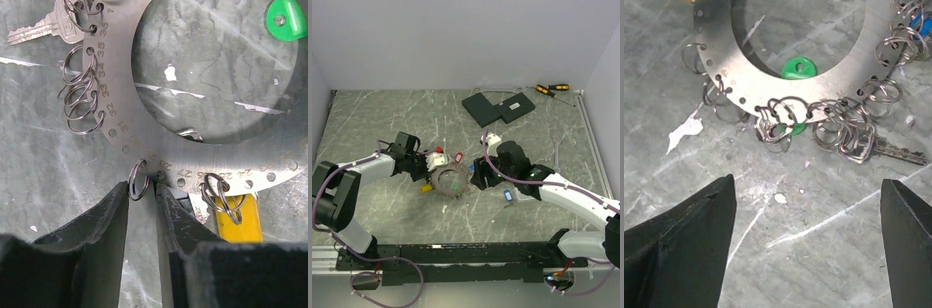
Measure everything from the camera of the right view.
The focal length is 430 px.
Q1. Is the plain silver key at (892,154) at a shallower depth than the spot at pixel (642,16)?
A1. yes

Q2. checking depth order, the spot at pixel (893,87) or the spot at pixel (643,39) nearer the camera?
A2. the spot at pixel (893,87)

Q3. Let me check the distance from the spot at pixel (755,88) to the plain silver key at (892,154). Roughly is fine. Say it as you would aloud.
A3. ninety-five millimetres

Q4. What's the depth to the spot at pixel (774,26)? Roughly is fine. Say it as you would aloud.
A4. two hundred seventy-two millimetres

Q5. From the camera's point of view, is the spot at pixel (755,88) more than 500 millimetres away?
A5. no

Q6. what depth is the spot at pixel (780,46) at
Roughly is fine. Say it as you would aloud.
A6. two hundred seventy-two millimetres

